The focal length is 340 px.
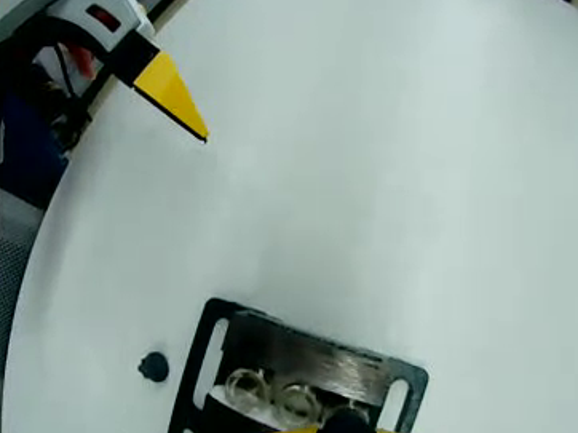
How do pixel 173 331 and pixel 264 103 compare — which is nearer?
pixel 173 331

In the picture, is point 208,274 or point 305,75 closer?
point 208,274

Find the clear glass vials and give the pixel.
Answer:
(240, 385)

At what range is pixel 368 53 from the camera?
9.82 inches

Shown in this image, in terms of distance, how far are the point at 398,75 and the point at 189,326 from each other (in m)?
0.23

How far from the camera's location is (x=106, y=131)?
0.837 ft

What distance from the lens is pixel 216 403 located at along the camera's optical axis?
0.441 feet

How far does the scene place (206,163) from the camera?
228 millimetres

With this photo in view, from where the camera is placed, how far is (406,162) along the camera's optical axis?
21.2 centimetres

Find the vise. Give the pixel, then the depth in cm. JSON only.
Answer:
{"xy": [320, 360], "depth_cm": 13.8}

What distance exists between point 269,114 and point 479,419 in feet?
0.81

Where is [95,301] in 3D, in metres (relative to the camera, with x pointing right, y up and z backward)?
(-0.139, -0.053, -0.206)

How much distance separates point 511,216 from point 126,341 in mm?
269

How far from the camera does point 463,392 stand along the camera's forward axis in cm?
15.9

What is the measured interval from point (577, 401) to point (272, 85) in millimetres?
322

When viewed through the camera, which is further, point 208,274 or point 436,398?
point 208,274

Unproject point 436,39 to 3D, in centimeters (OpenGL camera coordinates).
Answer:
(12.2, 16.4, -25.2)

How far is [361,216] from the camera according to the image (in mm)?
203

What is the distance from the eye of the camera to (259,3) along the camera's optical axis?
290 mm
